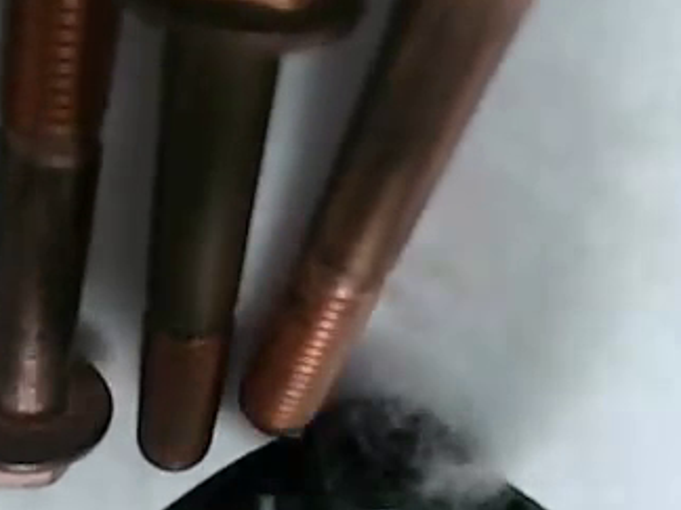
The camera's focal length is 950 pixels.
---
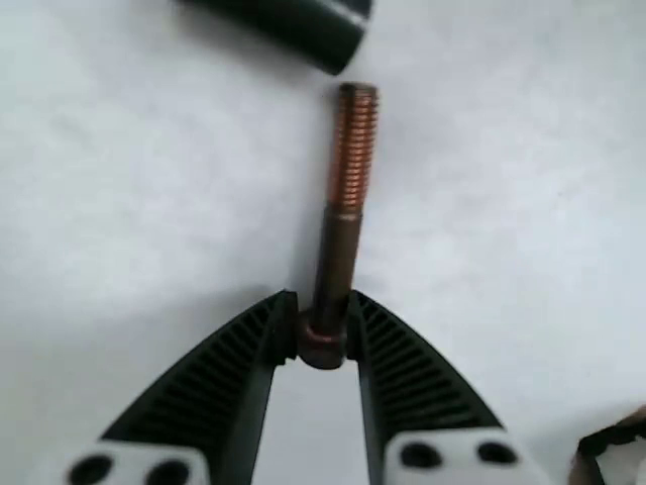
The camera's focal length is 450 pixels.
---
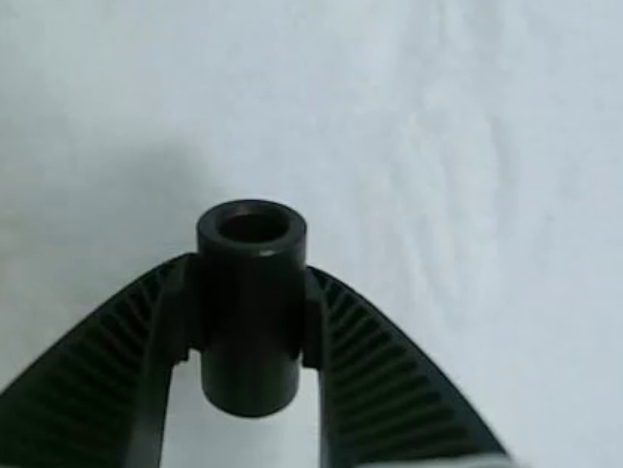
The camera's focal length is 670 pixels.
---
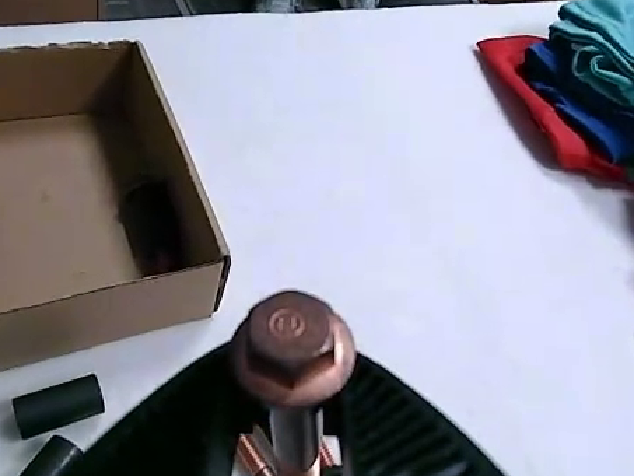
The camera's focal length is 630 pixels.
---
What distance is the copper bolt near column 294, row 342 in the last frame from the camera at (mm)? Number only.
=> 111
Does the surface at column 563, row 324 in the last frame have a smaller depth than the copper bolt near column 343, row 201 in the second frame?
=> No
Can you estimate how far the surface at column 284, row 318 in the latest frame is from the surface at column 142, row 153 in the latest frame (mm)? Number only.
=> 288
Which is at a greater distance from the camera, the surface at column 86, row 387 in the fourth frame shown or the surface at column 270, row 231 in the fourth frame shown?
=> surface at column 270, row 231 in the fourth frame shown
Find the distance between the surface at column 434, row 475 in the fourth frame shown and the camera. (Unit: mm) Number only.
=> 95
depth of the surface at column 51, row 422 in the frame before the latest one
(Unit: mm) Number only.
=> 88
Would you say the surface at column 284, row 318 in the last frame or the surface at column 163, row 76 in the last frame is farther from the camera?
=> surface at column 163, row 76 in the last frame
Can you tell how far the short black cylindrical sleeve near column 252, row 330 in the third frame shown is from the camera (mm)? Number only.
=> 124
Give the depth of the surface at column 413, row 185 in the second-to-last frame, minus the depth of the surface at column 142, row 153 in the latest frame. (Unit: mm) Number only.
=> -228
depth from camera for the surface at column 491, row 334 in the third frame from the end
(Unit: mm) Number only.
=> 156
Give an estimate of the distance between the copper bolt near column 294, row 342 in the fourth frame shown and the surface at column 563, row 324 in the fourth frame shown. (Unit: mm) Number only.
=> 316
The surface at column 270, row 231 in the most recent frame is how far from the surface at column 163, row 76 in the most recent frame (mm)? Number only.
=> 140
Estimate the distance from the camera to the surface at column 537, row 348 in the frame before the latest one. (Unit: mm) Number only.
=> 153
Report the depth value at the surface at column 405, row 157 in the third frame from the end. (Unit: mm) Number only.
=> 118
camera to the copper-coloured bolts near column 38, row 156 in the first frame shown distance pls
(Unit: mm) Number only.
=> 91
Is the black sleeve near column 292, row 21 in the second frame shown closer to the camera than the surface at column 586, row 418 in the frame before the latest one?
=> Yes
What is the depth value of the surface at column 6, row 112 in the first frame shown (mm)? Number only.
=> 90
